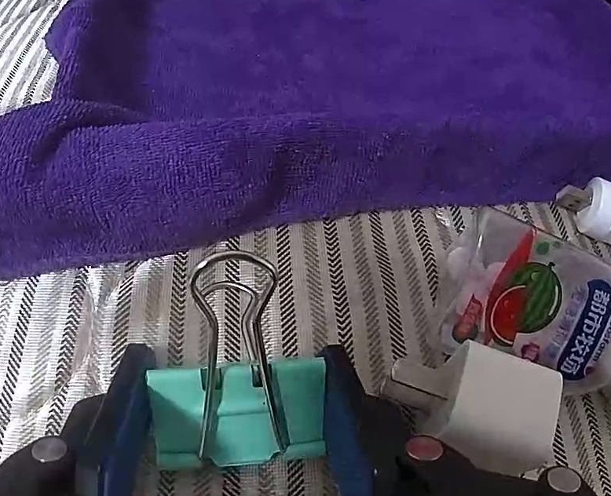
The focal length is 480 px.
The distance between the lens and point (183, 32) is two hundred eleven millimetres.
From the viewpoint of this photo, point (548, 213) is one hundred seventy-six millimetres away.
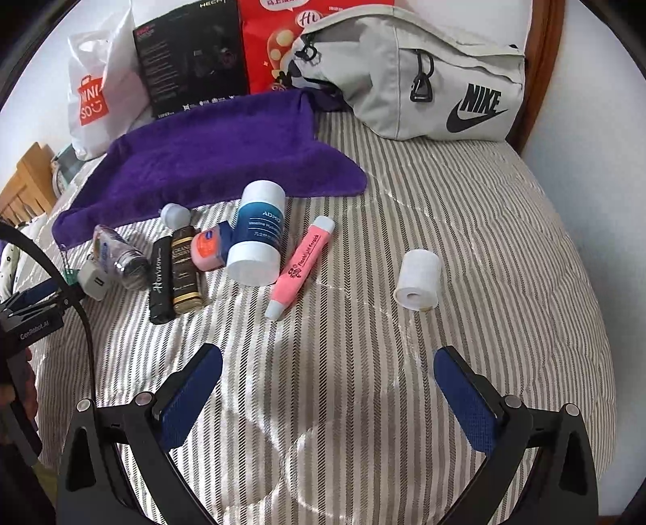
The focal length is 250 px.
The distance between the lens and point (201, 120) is three hundred eight millimetres.
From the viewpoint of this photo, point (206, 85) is three hundred twenty-six millimetres away.
